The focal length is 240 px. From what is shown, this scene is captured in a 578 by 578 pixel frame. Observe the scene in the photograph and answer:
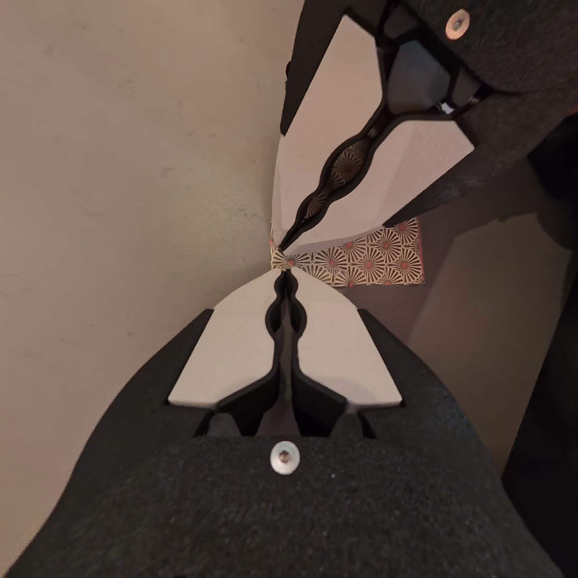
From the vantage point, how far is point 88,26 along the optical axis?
0.466ft

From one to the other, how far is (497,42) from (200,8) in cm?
17.9

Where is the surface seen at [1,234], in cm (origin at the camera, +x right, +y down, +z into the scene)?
(-14.9, -2.8, 12.5)

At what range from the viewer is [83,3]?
14.3cm

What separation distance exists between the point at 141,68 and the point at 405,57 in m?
0.149

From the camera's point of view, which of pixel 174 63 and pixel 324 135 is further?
pixel 174 63

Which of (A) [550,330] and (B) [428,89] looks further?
(A) [550,330]

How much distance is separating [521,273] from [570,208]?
0.072m

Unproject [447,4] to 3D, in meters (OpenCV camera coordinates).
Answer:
(0.045, -0.081, 0.069)

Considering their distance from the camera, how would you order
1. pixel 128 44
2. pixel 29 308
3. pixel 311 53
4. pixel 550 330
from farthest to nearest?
pixel 550 330
pixel 128 44
pixel 29 308
pixel 311 53

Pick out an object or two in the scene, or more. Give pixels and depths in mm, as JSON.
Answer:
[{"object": "paper", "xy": [369, 265], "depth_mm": 156}, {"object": "dark fabric mass", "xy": [561, 385], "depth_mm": 160}, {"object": "beige table", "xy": [125, 219], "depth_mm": 136}]

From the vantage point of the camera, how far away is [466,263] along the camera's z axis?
0.168m

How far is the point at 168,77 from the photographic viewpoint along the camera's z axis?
0.482 feet

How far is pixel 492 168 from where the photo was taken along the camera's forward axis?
0.087 metres

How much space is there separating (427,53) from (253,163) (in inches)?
3.77

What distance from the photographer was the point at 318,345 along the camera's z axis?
79mm

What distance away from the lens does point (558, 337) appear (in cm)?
17.2

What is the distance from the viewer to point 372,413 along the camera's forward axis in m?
0.061
